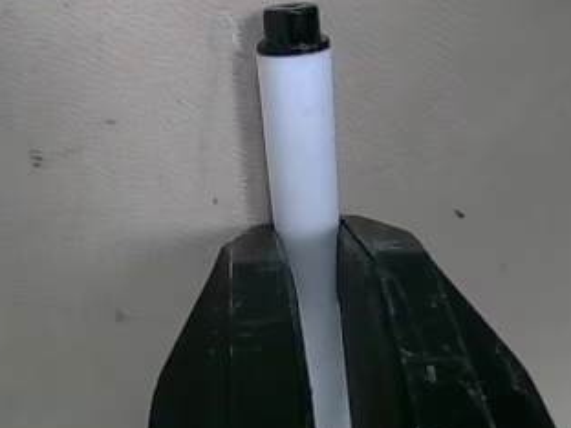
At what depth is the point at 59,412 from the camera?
0.395ft

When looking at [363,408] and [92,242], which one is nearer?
[363,408]

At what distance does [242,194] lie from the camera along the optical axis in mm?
111

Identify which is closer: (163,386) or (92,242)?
(163,386)

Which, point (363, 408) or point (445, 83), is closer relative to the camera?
point (363, 408)

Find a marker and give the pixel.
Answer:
(301,181)

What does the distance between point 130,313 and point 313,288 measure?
0.031 metres

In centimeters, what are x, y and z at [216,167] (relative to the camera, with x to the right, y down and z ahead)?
(-1.0, -0.7, 10.8)

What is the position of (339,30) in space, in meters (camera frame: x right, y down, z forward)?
(0.008, -0.026, 0.103)

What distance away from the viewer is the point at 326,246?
3.95 inches

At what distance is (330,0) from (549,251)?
0.059 meters

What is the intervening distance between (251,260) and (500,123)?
5.0 centimetres

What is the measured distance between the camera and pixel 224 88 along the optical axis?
4.07 inches

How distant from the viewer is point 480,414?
0.217 ft

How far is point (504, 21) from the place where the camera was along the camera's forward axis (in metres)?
0.107

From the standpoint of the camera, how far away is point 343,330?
4.00 inches

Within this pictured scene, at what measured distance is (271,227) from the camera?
0.365 ft

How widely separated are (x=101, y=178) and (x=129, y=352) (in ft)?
0.101
